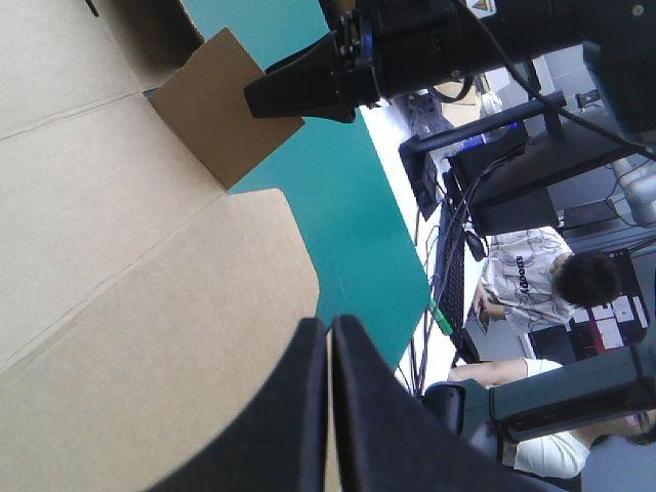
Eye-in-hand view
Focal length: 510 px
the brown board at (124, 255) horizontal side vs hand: left
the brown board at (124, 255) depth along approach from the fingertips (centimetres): 20.3
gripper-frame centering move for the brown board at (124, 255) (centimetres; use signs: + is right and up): (-13.0, -6.7)
